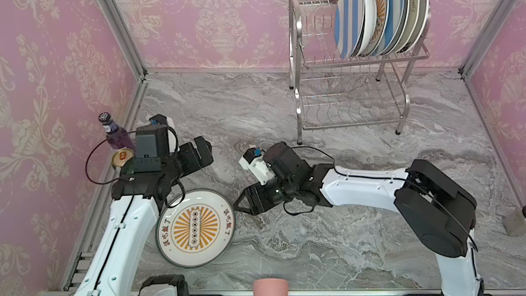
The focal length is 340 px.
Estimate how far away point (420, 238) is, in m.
0.535
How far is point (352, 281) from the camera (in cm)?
79.6
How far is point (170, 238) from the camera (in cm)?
85.6
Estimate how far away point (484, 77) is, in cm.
117.9
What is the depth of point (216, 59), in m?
1.243
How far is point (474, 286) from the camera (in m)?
0.618
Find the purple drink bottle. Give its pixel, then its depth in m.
(117, 137), 0.895 m
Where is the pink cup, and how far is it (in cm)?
(270, 294), 72.7 cm
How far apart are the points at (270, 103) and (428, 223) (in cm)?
72.0
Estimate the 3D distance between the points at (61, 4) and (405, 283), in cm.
107.5
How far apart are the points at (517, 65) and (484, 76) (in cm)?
16.1
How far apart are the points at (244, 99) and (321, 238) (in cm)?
51.4
